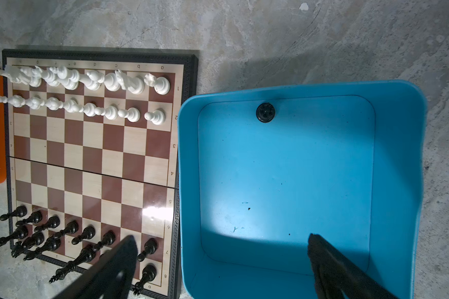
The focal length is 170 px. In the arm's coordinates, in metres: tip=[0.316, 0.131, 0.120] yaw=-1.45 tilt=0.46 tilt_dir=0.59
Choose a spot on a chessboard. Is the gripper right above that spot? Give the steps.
Chessboard: pixel (92, 169)
Spot straight below the gripper: (240, 185)
Error right in the picture ~ -0.194 m
Error up in the picture ~ 0.014 m
Picture right, in the arm's axes = (cos(yaw), sin(yaw)) = (cos(-1.45), sin(-1.45)) = (0.121, -0.993)
Picture up, in the arm's axes = (-sin(yaw), cos(yaw)) = (0.993, 0.121)
Move = error right * picture right + error up * picture up = -0.194 * (0.121, -0.993) + 0.014 * (0.993, 0.121) = (-0.010, 0.194) m
Target = tip + move = (0.316, 0.131) + (-0.010, 0.194) = (0.306, 0.325) m
Distance to move = sqrt((-0.010)**2 + 0.194**2) = 0.194 m
Lined up (within 0.02 m)? 0.194 >= 0.02, so no
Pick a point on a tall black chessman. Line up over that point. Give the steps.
Tall black chessman: pixel (19, 213)
Spot straight below the gripper: (240, 185)
Error right in the picture ~ -0.325 m
Error up in the picture ~ -0.050 m
Picture right, in the arm's axes = (cos(yaw), sin(yaw)) = (cos(-1.45), sin(-1.45)) = (0.121, -0.993)
Picture up, in the arm's axes = (-sin(yaw), cos(yaw)) = (0.993, 0.121)
Move = error right * picture right + error up * picture up = -0.325 * (0.121, -0.993) + (-0.050) * (0.993, 0.121) = (-0.089, 0.317) m
Target = tip + move = (0.316, 0.131) + (-0.089, 0.317) = (0.227, 0.448) m
Distance to move = sqrt((-0.089)**2 + 0.317**2) = 0.329 m
Lined up before moving (within 0.02 m)? 0.329 >= 0.02, so no
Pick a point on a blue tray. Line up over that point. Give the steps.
Blue tray: pixel (320, 171)
Spot straight below the gripper: (240, 185)
Error right in the picture ~ 0.086 m
Error up in the picture ~ 0.020 m
Picture right, in the arm's axes = (cos(yaw), sin(yaw)) = (cos(-1.45), sin(-1.45)) = (0.121, -0.993)
Picture up, in the arm's axes = (-sin(yaw), cos(yaw)) = (0.993, 0.121)
Move = error right * picture right + error up * picture up = 0.086 * (0.121, -0.993) + 0.020 * (0.993, 0.121) = (0.030, -0.083) m
Target = tip + move = (0.316, 0.131) + (0.030, -0.083) = (0.346, 0.048) m
Distance to move = sqrt(0.030**2 + (-0.083)**2) = 0.088 m
Lined up before moving (within 0.02 m)? 0.088 >= 0.02, so no
